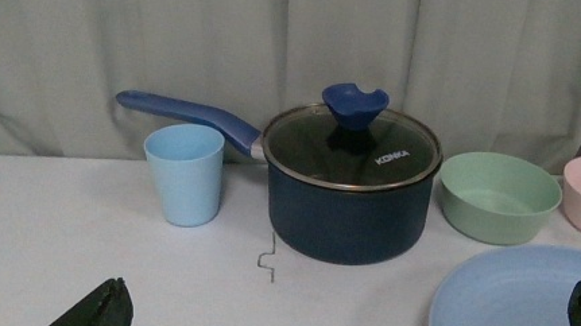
- Determine the physical width of the blue cup. Answer in mm. Roughly is fine.
- Approximately 65 millimetres.
- How much length does the blue cup have, in mm? Roughly is fine.
- About 102 millimetres, I think.
- what is distance of the blue cup to the camera
Answer in mm. Roughly is fine.
- Maybe 502 millimetres.
- what depth is the pot at
Answer in mm. Roughly is fine.
- Somewhere near 457 millimetres.
